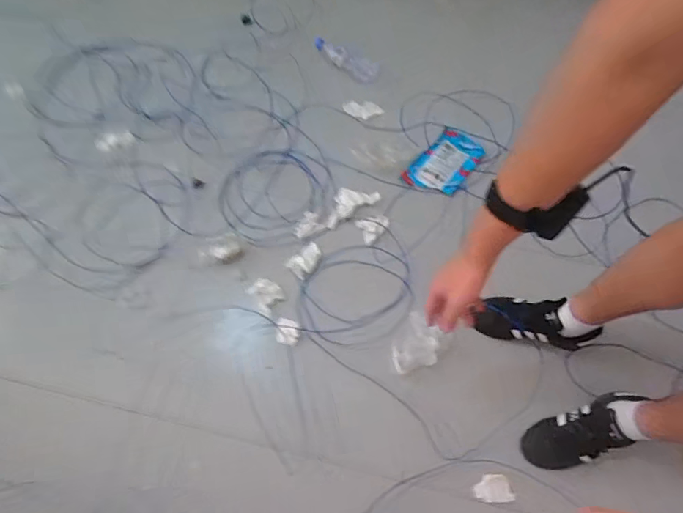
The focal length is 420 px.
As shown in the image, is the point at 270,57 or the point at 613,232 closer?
the point at 613,232

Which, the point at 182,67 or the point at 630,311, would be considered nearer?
the point at 630,311

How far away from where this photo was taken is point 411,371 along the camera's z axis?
38.58 inches

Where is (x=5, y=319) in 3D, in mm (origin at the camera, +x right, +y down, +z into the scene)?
(-821, 153, 1026)

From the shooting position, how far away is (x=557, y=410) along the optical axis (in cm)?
96.9

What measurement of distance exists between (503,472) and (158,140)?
4.060 feet

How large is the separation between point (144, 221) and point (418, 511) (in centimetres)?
98.4

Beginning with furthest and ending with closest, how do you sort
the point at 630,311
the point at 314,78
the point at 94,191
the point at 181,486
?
the point at 314,78
the point at 94,191
the point at 181,486
the point at 630,311

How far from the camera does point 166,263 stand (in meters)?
1.063

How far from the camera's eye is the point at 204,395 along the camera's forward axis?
36.50 inches

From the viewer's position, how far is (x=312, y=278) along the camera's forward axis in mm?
1068

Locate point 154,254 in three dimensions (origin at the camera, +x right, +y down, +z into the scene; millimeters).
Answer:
(-473, -5, 1064)

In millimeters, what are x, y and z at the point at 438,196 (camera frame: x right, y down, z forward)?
(264, -162, 1141)

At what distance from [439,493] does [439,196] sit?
714 mm

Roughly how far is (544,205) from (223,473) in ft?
2.657

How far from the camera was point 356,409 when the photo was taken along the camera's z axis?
0.960m

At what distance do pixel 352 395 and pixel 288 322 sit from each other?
8.88 inches

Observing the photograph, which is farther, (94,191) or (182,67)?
(182,67)

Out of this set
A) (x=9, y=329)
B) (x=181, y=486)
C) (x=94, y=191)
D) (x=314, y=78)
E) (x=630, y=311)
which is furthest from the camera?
(x=314, y=78)

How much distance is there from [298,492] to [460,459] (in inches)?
13.70

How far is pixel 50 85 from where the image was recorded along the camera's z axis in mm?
1373

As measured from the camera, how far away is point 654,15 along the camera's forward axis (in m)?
0.282

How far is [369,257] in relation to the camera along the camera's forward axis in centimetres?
109.1
